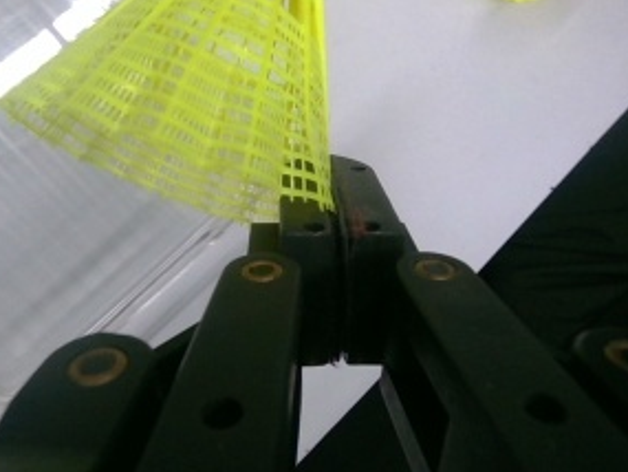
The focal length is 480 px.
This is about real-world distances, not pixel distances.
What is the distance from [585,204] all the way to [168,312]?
12.07 inches

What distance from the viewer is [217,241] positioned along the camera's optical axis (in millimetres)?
229

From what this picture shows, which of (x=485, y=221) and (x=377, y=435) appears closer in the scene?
(x=485, y=221)

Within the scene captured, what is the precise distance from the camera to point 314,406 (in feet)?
0.80

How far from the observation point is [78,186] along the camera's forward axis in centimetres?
21.1

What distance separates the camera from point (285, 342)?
0.06 meters

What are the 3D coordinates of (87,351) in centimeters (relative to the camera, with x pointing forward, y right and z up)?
(6.3, -3.0, -1.5)

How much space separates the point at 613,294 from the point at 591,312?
0.91 inches

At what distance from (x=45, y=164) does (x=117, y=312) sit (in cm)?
7.3

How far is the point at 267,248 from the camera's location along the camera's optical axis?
95 millimetres

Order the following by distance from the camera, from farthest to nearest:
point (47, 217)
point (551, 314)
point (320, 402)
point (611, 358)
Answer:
point (551, 314) > point (320, 402) > point (47, 217) > point (611, 358)

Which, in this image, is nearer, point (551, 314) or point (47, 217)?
point (47, 217)

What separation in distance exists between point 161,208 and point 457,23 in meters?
0.19

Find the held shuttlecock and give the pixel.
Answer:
(192,84)

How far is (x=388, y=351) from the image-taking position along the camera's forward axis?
0.297 ft

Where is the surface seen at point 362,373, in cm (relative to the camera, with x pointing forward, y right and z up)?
(25.2, 2.5, -7.2)

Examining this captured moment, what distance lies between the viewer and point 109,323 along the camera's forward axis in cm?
21.6

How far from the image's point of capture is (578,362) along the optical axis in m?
0.07
